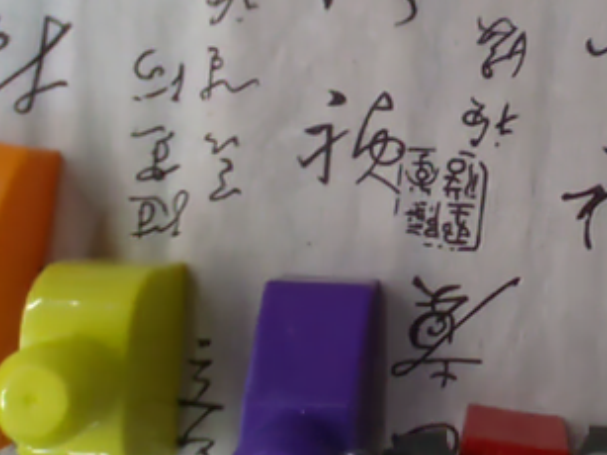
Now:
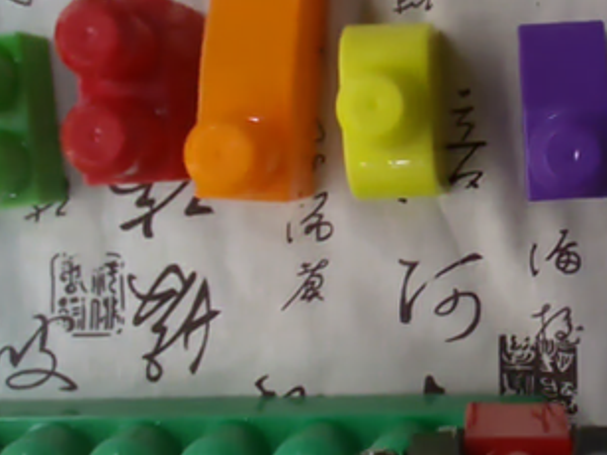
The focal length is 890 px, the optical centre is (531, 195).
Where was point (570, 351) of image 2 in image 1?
out of view
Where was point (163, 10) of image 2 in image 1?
out of view
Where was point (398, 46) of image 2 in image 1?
[98, 305]
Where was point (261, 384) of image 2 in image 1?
out of view
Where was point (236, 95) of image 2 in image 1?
out of view
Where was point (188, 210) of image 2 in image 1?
out of view
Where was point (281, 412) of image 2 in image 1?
out of view
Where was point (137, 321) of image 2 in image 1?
out of view
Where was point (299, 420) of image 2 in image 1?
out of view
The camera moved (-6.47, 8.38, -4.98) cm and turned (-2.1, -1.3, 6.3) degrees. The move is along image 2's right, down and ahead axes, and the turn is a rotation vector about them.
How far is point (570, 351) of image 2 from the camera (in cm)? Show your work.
Match in image 1: out of view, so can't triangulate
Estimated depth: about 33.4 cm
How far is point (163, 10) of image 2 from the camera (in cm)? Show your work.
Match in image 1: out of view, so can't triangulate
Estimated depth: about 29.9 cm
